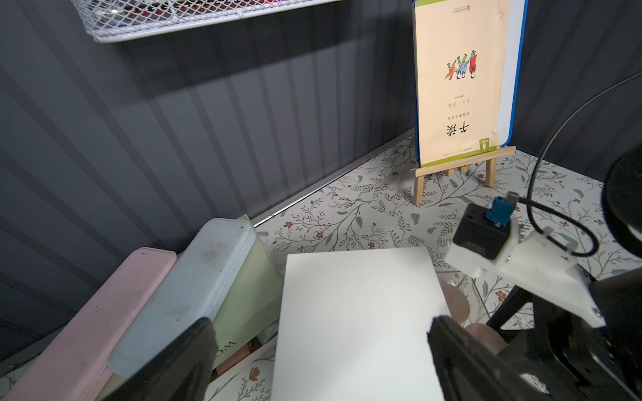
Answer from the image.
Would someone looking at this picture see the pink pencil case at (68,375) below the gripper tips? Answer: Yes
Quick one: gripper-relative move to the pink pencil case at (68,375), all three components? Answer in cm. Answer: Left 26.4 cm / down 17.1 cm / forward 7.1 cm
